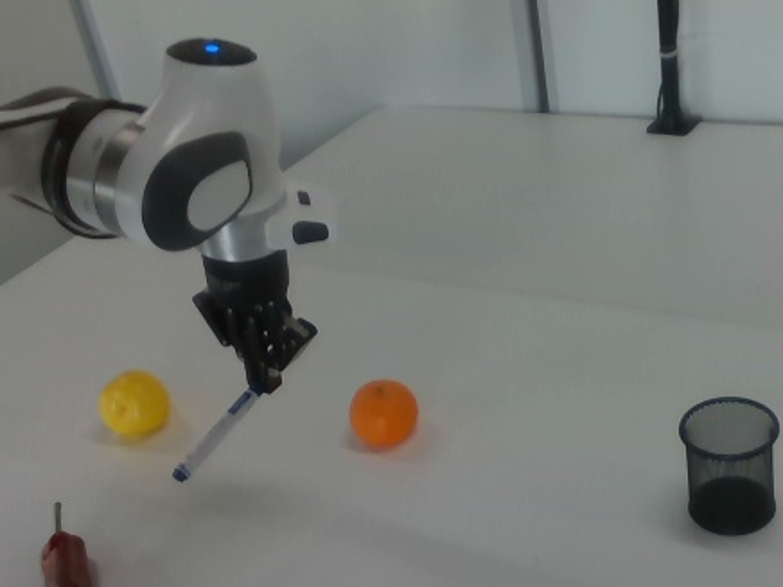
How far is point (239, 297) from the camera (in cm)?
98.7
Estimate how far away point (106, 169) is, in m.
0.819
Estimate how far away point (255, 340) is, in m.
1.039
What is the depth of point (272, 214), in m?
0.943
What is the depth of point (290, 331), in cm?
102.5
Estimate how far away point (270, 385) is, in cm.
108.8
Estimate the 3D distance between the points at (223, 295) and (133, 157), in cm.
20.1
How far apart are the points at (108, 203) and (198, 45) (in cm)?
15.2
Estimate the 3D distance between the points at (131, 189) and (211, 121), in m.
0.084
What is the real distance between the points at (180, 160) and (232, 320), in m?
0.248
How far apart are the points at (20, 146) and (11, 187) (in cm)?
3.3
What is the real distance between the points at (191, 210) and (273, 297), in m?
0.182
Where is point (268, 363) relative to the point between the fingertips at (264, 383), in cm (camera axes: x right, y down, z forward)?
1.4, -2.1, -4.4
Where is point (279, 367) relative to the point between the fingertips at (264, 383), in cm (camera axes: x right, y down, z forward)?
2.6, -1.7, -5.2
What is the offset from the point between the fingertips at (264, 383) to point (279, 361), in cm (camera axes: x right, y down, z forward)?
2.7, -2.2, -5.7
